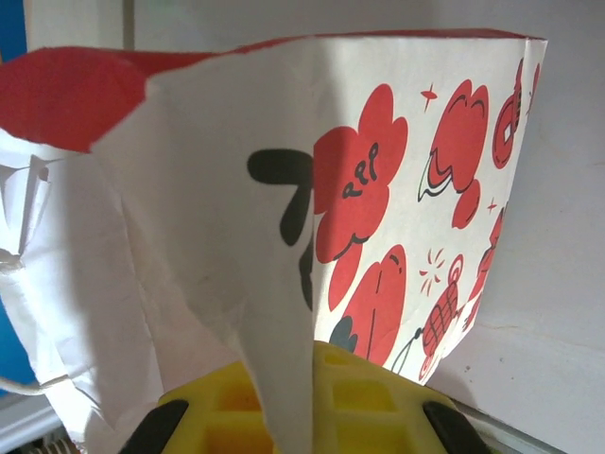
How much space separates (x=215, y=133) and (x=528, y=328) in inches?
12.29

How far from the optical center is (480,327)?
1.020 feet

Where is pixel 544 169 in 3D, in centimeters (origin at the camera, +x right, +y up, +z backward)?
(17.9, 4.2, -27.0)

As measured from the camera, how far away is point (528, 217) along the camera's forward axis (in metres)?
0.280

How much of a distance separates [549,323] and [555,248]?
0.192 feet

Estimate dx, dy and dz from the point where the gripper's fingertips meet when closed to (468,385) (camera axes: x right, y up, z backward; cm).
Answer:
(14.6, -10.5, -23.0)

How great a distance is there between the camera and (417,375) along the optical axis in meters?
0.216

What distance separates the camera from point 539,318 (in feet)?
0.930

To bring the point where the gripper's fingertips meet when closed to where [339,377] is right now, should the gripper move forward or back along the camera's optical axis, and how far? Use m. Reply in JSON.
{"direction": "back", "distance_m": 0.022}

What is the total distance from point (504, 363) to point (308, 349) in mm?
298

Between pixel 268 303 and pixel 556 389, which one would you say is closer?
pixel 268 303

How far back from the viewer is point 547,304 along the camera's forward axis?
27.9cm

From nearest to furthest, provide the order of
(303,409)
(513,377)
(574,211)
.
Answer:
(303,409) → (574,211) → (513,377)

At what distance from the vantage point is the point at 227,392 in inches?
2.70

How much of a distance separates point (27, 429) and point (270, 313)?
0.449 m

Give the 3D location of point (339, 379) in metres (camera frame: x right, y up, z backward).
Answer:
(0.008, -0.029, -0.072)

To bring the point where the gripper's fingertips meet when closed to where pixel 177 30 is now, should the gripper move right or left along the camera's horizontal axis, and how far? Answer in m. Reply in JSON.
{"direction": "left", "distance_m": 0.177}

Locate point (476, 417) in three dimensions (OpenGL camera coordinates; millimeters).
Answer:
(155, -168, -324)

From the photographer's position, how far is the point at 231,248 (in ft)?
0.217

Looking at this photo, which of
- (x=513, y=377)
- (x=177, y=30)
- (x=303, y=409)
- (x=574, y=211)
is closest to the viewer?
(x=303, y=409)

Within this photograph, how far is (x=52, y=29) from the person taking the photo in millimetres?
573

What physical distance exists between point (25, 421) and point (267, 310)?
447mm

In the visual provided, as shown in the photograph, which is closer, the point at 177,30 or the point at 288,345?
the point at 288,345

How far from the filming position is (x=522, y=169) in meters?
0.279

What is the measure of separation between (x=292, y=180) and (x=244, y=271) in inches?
0.75

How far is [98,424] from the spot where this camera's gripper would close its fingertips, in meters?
0.158

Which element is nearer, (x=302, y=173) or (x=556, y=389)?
(x=302, y=173)
